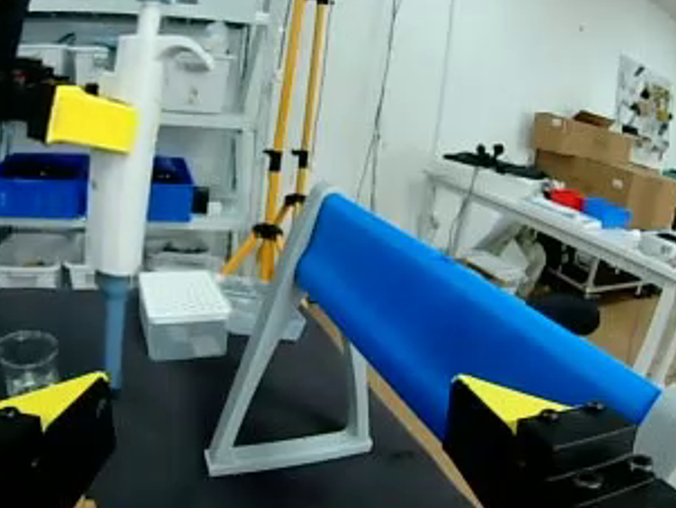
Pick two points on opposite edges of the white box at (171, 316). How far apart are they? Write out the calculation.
True size ≈ 10.5 cm
Endpoints: (142, 316), (227, 316)
Size in pixels = 227 - 142 = 85 px
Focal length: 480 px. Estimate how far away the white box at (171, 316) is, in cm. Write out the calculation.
Depth = focal length · true size / size in pixels = 480 · 10.5 / 85 = 59.3 cm
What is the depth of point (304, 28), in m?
2.309
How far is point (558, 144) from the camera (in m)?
2.749
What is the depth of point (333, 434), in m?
0.441
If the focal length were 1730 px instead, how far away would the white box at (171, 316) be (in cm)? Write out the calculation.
Depth = focal length · true size / size in pixels = 1730 · 10.5 / 85 = 213.7 cm
